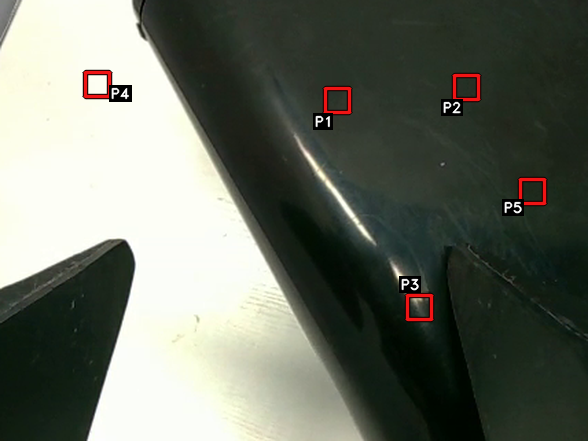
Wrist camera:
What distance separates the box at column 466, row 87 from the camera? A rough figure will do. approximately 16 centimeters
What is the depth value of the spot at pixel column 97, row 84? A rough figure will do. approximately 37 centimeters
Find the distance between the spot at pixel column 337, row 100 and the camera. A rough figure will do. approximately 16 centimeters
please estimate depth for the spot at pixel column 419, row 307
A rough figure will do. approximately 15 centimeters
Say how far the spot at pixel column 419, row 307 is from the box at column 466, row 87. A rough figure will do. approximately 7 centimeters
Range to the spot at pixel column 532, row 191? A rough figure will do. approximately 15 centimeters
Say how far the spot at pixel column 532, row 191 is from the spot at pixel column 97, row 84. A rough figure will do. approximately 31 centimeters
